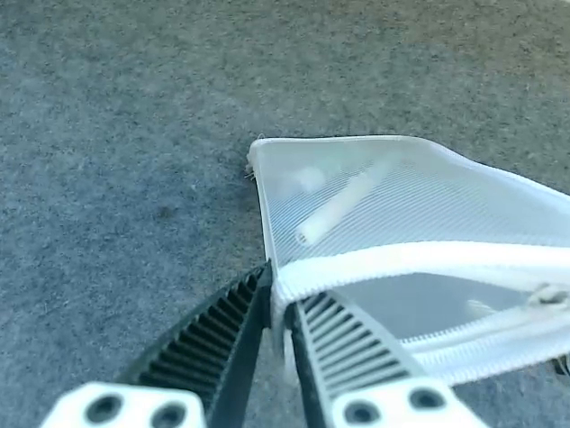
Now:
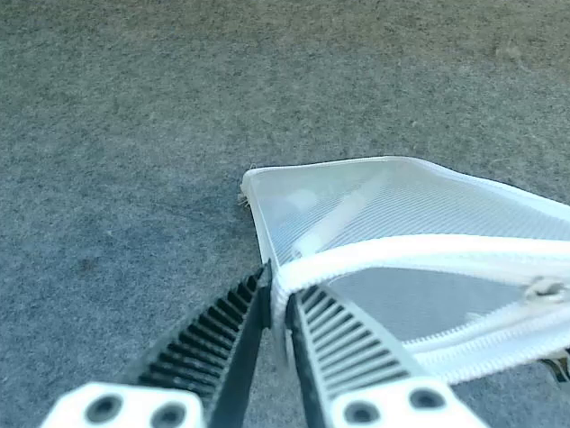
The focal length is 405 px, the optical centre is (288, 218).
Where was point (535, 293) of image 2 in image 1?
moved
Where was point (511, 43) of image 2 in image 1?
out of view
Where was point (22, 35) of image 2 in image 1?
out of view
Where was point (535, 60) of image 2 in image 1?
out of view
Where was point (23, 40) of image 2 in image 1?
out of view
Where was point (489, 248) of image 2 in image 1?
moved
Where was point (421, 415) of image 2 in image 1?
on the gripper
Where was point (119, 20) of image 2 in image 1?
out of view
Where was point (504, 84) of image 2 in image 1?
out of view
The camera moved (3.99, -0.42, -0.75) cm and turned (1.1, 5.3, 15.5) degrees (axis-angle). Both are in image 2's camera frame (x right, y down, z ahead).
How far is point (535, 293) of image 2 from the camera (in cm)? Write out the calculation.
In image 1: it moved, so can't triangulate
Estimated depth ≈ 11.7 cm
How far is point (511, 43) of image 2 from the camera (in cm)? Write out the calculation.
In image 1: out of view, so can't triangulate
Estimated depth ≈ 39.1 cm
